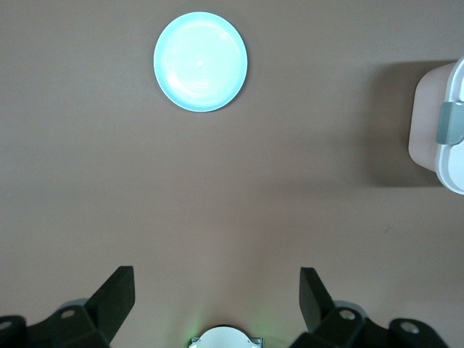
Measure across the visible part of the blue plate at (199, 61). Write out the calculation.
Real span ≈ 18.5 cm
Edges: (154, 61), (247, 61)
Apparent span = 247 - 154 = 93 px
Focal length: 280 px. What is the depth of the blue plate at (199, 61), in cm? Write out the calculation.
Depth = focal length · real span / apparent span = 280 · 18.5 / 93 = 55.7 cm
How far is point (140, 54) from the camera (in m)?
0.565
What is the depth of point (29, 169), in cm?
63.3
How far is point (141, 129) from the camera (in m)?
0.602
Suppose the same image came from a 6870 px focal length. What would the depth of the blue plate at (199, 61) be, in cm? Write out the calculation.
Depth = focal length · real span / apparent span = 6870 · 18.5 / 93 = 1366.6 cm
